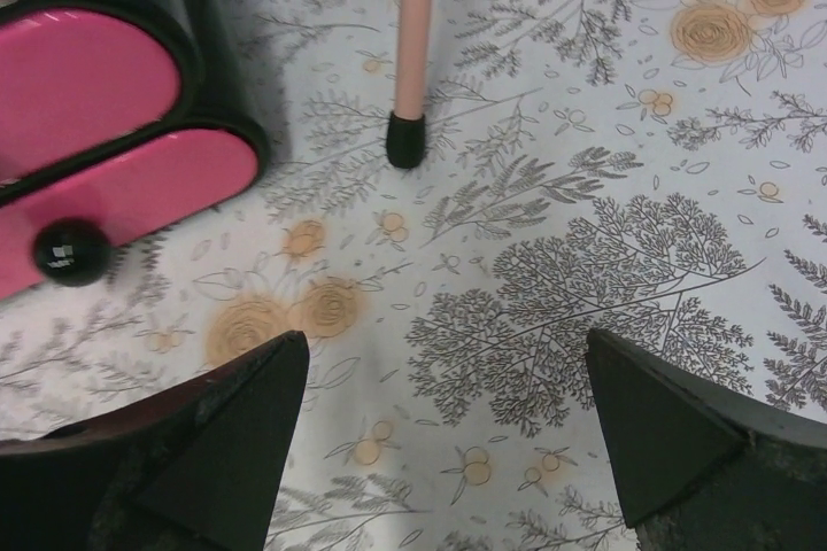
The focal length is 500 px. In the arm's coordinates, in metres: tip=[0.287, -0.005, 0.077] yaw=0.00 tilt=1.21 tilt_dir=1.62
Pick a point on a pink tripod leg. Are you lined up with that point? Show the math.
Pink tripod leg: at (408, 121)
Spot straight below the gripper: (469, 375)
Error right in the picture ≈ -0.023 m
Error up in the picture ≈ 0.112 m
Picture right, in the arm's axes = (cos(yaw), sin(yaw)) = (cos(0.00), sin(0.00)) = (1.000, 0.000)
Picture up, in the arm's axes = (-sin(yaw), cos(yaw)) = (0.000, 1.000)
Move = error right × picture right + error up × picture up = -0.023 × (1.000, 0.000) + 0.112 × (0.000, 1.000) = (-0.023, 0.112) m
Target = tip + move = (0.287, -0.005) + (-0.023, 0.112) = (0.264, 0.107) m
Length of the move = √((-0.023)² + 0.112²) = 0.114 m
Lined up (within 0.02 m)? 0.114 ≥ 0.02, so no
